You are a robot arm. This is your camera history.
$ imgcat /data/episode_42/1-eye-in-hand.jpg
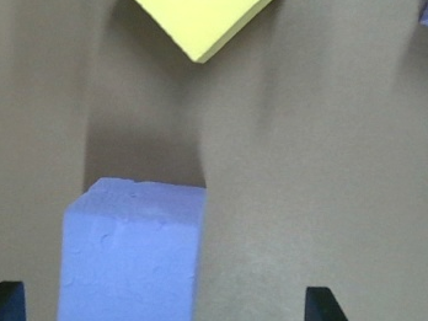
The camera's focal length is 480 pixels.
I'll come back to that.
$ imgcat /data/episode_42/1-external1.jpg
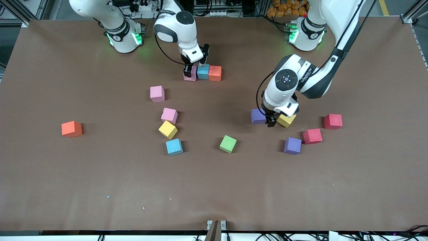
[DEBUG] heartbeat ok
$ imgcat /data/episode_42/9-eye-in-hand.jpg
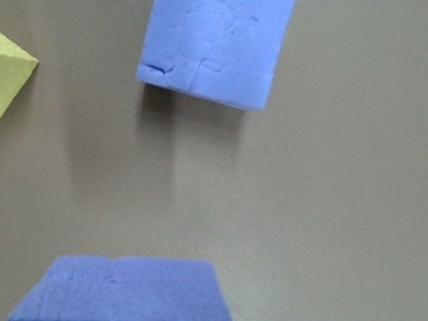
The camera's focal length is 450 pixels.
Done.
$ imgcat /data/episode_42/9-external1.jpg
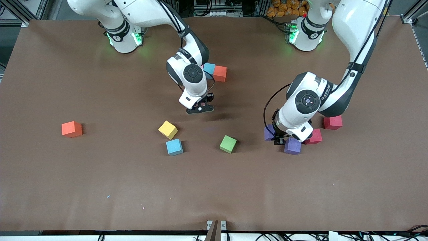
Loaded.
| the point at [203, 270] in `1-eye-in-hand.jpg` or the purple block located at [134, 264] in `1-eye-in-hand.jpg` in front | The purple block located at [134, 264] in `1-eye-in-hand.jpg`. |
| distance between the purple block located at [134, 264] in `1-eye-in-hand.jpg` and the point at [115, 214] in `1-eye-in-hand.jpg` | 2.3 centimetres. |
